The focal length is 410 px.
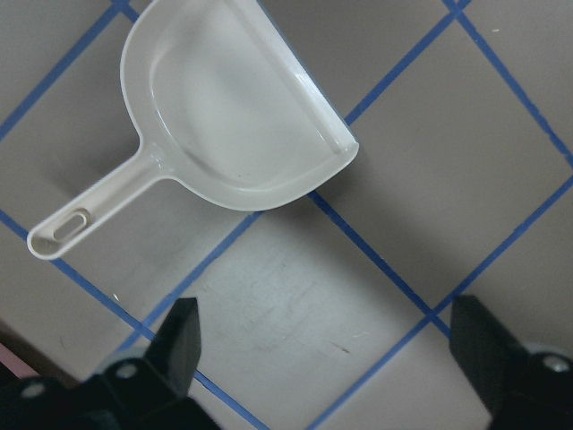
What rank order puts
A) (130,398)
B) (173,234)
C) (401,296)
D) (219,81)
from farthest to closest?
(401,296)
(173,234)
(219,81)
(130,398)

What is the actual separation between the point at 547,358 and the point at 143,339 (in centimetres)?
42.2

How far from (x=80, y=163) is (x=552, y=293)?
0.55 metres

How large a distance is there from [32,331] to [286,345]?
0.880 ft

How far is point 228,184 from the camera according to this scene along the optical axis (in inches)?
16.74

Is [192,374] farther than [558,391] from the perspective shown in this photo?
Yes

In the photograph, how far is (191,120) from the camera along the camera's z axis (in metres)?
0.41

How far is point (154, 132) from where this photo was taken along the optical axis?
1.327 ft

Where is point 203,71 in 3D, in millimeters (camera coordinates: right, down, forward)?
(-85, -140, 405)

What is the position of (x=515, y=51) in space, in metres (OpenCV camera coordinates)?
(0.250, -0.181, 0.460)

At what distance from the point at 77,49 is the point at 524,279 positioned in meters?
0.55

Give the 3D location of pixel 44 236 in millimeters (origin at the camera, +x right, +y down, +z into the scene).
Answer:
(-238, 22, 399)

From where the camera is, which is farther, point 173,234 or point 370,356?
point 370,356

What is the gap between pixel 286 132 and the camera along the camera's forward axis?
43.0cm

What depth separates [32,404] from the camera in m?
0.09

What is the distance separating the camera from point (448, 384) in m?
0.48

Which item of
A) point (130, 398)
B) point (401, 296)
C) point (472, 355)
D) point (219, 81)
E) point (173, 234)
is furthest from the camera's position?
point (401, 296)

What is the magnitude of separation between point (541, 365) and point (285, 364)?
0.39 metres

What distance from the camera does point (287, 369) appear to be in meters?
0.46

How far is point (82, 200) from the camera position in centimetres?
39.3

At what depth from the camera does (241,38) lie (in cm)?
40.8

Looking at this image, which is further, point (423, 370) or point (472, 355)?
point (423, 370)

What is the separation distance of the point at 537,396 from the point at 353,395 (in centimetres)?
41.7
